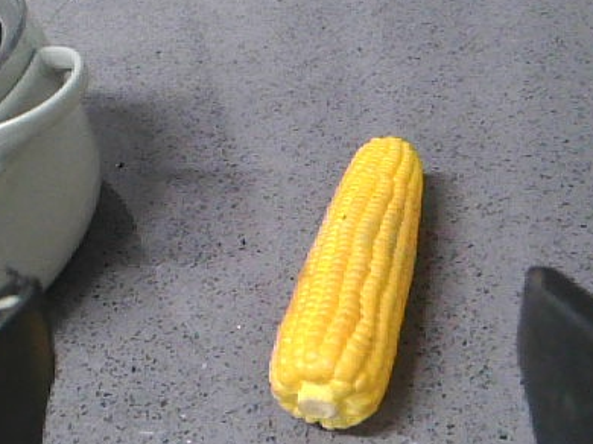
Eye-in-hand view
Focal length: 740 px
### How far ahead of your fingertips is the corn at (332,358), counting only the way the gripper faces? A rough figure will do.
Estimated 14 centimeters.

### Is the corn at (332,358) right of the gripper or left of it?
I'm going with right.

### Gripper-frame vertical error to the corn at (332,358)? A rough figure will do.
The gripper should go 12 centimeters down.

